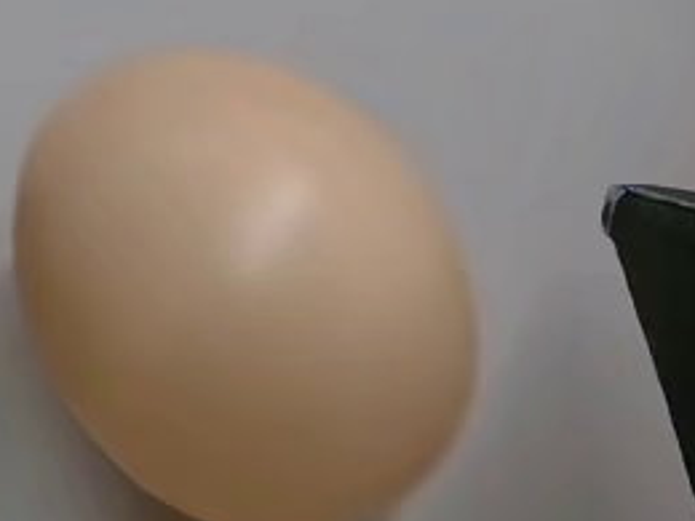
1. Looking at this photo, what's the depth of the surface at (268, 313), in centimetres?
8.6
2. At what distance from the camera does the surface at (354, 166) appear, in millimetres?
96
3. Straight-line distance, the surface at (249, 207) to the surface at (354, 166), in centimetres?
1.3
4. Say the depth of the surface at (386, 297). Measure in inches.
3.6
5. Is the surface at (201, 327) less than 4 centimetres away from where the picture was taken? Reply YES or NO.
NO
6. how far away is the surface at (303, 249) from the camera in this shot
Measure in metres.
0.088
